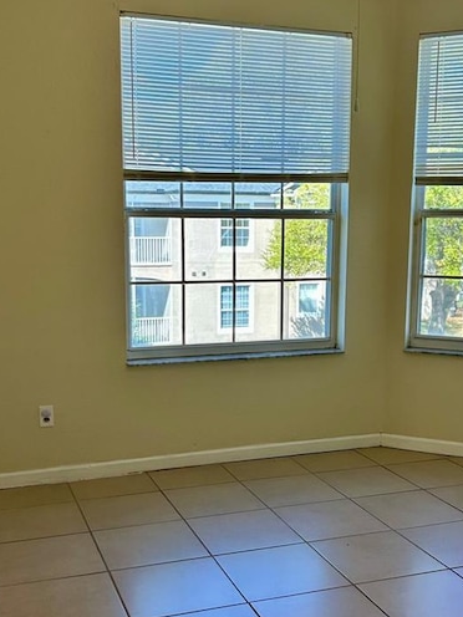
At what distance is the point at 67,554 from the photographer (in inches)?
121

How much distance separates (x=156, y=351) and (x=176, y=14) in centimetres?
171

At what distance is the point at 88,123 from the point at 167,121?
398 mm

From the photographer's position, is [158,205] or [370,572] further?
[158,205]

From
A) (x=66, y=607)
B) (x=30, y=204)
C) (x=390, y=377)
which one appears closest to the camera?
(x=66, y=607)

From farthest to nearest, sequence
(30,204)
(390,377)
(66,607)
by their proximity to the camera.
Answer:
(390,377) > (30,204) > (66,607)

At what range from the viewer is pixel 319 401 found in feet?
14.4

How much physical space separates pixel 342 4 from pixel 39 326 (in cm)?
235

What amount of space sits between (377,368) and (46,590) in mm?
2399

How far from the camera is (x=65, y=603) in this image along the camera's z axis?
106 inches

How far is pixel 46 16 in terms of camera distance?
143 inches

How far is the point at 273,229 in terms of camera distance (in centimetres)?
422

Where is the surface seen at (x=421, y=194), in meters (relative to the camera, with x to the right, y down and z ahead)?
(1.08, -0.64, 4.30)

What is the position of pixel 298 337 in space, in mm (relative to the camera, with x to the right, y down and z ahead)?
(386, 170, 4360)

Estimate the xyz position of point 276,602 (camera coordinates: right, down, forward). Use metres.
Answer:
(0.16, 1.07, 2.69)

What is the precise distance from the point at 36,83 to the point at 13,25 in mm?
272

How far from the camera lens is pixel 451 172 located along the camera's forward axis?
420 centimetres

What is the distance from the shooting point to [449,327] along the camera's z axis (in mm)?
4317

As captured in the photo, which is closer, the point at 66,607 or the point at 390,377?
the point at 66,607

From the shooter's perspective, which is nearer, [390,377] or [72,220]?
[72,220]

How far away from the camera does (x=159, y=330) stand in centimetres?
405

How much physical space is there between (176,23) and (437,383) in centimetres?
242

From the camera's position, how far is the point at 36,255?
374cm
